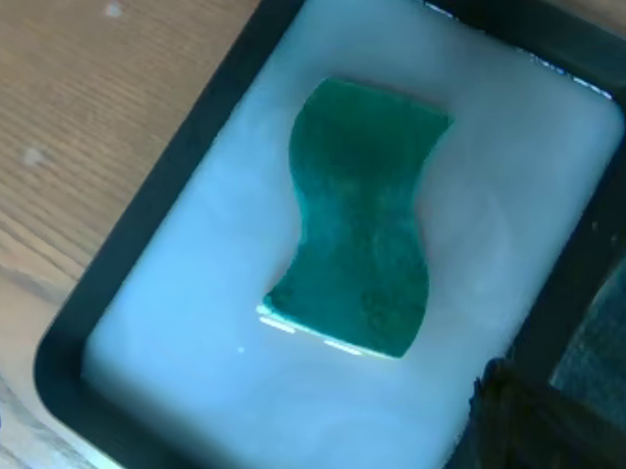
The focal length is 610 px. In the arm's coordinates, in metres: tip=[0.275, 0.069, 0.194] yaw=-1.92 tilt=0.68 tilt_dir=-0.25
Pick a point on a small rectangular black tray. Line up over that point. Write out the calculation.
Small rectangular black tray: pixel (100, 342)
Spot straight below the gripper: (266, 335)
Error right in the image ≈ -0.081 m
Error up in the image ≈ -0.004 m
Image right, in the arm's axes = (cos(yaw), sin(yaw)) = (cos(-1.92), sin(-1.92)) = (-0.342, -0.940)
Image up, in the arm's axes = (-sin(yaw), cos(yaw)) = (0.940, -0.342)
Move = error right · image right + error up · image up = -0.081 · (-0.342, -0.940) + (-0.004) · (0.940, -0.342) = (0.024, 0.078) m
Goal = tip + move = (0.275, 0.069) + (0.024, 0.078) = (0.299, 0.147) m
Length of the move = √(0.024² + 0.078²) = 0.082 m
Lined up before moving (within 0.02 m)? 0.082 ≥ 0.02, so no
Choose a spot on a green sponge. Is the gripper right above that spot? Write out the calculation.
Green sponge: pixel (360, 218)
Spot straight below the gripper: (266, 335)
Error right in the image ≈ 0.042 m
Error up in the image ≈ 0.051 m
Image right, in the arm's axes = (cos(yaw), sin(yaw)) = (cos(-1.92), sin(-1.92)) = (-0.342, -0.940)
Image up, in the arm's axes = (-sin(yaw), cos(yaw)) = (0.940, -0.342)
Move = error right · image right + error up · image up = 0.042 · (-0.342, -0.940) + 0.051 · (0.940, -0.342) = (0.034, -0.057) m
Goal = tip + move = (0.275, 0.069) + (0.034, -0.057) = (0.309, 0.012) m
Length of the move = √(0.034² + (-0.057)²) = 0.066 m
Lined up (within 0.02 m)? 0.066 ≥ 0.02, so no
